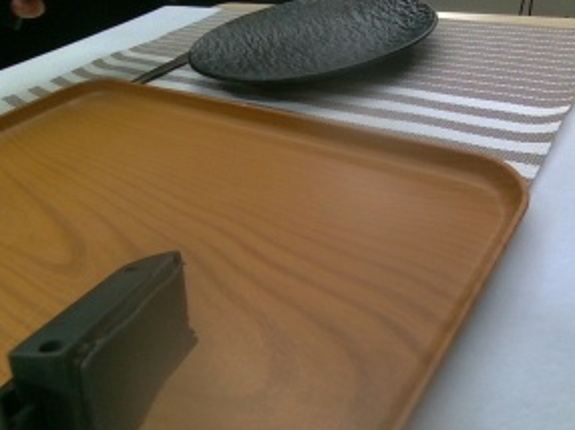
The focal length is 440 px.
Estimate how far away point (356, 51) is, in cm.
34.7
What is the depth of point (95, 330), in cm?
6.5
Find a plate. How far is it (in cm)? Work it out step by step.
Position in the image: (310, 33)
Edges: (190, 49), (431, 30)
Apparent size = √((431 − 190)² + (49 − 30)²) = 242 px
Physical size ≈ 20.4 cm
Distance from the camera = focal length × physical size ÷ apparent size = 440 × 20.4 ÷ 242 = 37.1 cm
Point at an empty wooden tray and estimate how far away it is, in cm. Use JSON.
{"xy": [224, 230], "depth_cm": 21.1}
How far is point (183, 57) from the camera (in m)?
0.423
